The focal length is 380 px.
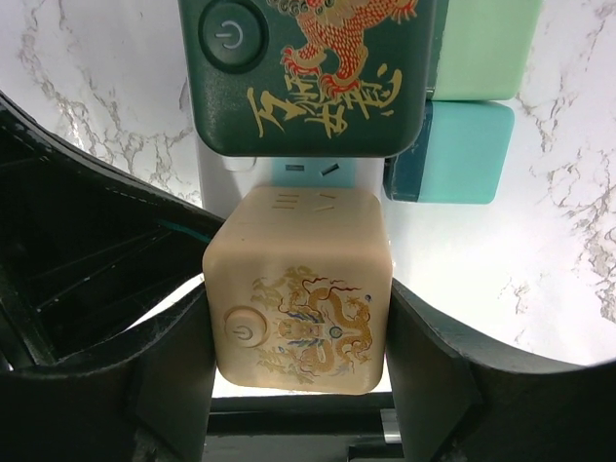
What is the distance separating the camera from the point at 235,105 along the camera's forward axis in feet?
0.293

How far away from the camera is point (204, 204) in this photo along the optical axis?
0.168 metres

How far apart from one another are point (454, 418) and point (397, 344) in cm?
4.5

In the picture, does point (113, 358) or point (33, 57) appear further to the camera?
point (33, 57)

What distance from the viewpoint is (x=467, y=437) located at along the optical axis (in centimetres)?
6.9

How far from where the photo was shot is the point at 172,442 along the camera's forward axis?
89 mm

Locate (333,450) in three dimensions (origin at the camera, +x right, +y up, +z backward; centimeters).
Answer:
(1.9, -15.8, -27.2)

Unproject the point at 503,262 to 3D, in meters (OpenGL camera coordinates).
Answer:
(0.103, -0.017, -0.200)

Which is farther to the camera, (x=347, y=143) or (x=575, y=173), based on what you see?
(x=575, y=173)

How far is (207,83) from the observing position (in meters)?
0.088

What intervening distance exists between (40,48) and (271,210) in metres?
0.140

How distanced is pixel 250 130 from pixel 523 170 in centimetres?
14.4

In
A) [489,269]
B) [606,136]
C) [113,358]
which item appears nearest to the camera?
[113,358]

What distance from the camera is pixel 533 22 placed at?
13.2 cm

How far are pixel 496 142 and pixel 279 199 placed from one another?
0.291 feet

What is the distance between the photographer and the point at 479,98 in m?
0.146

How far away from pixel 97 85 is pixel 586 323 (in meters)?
0.284

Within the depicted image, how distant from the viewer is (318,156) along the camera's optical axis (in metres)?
0.096

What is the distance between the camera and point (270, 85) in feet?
0.284

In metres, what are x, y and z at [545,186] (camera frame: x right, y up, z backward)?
(0.113, 0.021, -0.181)

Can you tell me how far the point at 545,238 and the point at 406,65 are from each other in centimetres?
15.2

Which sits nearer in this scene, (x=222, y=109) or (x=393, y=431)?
(x=222, y=109)

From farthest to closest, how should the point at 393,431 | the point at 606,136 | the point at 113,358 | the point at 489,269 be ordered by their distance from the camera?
1. the point at 393,431
2. the point at 489,269
3. the point at 606,136
4. the point at 113,358
